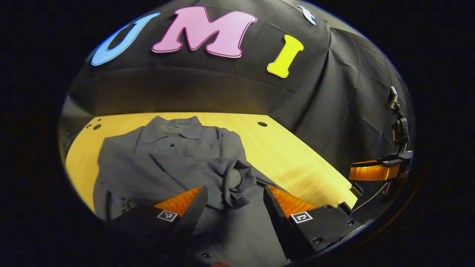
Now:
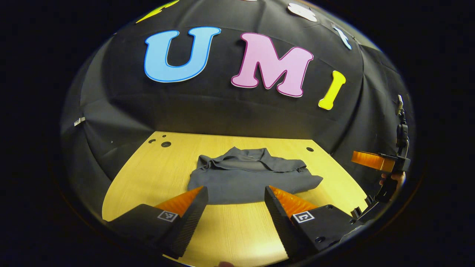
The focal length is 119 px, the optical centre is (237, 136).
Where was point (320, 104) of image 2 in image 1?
[269, 69]
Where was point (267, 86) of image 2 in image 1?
[192, 48]
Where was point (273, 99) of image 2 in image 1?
[204, 62]
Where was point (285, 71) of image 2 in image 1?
[216, 31]
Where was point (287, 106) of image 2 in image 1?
[223, 70]
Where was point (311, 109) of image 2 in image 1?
[258, 75]
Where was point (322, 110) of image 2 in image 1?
[274, 77]
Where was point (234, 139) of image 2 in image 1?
[163, 116]
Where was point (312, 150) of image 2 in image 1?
[266, 124]
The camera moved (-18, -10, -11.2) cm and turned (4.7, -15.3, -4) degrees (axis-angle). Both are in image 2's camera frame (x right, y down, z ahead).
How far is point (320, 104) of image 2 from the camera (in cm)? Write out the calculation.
Same point in image 1: (269, 69)
Lens distortion: too large to triangulate
Depth by eye ~ 54.4 cm
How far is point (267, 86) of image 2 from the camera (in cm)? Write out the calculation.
Same point in image 1: (192, 48)
Lens distortion: too large to triangulate
Depth by eye ~ 46.8 cm
